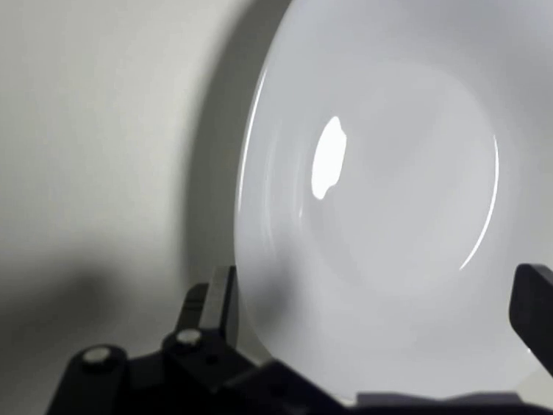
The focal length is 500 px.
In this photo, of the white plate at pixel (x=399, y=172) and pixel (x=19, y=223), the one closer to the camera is pixel (x=19, y=223).
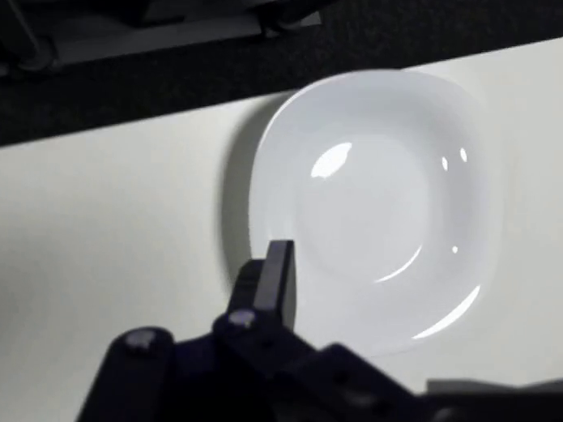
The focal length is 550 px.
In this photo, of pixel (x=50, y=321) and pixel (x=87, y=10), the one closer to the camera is pixel (x=50, y=321).
